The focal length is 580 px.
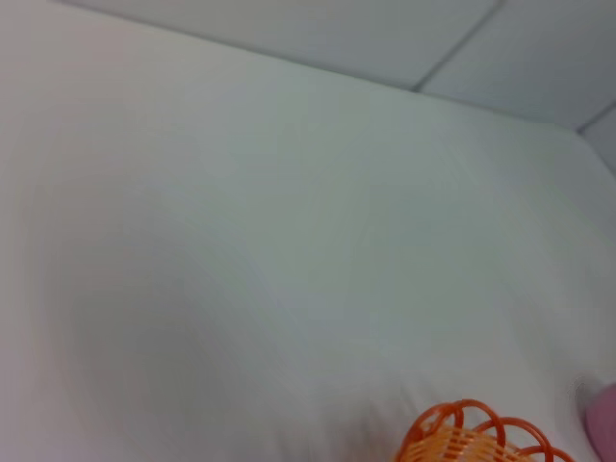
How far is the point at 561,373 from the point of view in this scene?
411 mm

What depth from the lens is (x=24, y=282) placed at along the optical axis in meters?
0.226

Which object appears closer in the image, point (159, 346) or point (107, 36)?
point (159, 346)

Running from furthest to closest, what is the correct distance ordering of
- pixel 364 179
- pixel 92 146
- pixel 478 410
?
pixel 364 179, pixel 478 410, pixel 92 146

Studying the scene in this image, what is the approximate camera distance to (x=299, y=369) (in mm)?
278

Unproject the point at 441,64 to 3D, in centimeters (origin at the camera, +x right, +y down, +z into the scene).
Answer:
(12.3, -15.0, 52.0)

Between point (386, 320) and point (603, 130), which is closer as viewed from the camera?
point (386, 320)

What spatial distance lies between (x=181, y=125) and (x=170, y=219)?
0.236 ft

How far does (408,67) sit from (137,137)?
283 mm

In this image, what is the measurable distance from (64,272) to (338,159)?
219mm

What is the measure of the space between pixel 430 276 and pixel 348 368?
11.8cm

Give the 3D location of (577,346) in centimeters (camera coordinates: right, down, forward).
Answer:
(20.9, 8.6, 44.8)

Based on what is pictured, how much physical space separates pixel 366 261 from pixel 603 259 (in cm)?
34.7

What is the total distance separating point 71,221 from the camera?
0.831ft

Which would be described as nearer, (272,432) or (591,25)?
(272,432)

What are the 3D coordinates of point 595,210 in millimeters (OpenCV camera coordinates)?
(328, -26, 662)

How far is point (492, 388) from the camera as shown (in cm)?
35.6

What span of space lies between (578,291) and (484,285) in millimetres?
137

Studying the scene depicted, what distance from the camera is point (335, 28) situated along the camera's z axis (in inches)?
17.03

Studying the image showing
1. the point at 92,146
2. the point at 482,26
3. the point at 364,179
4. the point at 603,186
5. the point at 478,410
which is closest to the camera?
the point at 92,146

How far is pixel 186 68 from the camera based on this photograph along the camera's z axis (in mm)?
367

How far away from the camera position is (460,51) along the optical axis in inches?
20.24

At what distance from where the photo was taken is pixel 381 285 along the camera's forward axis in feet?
1.155
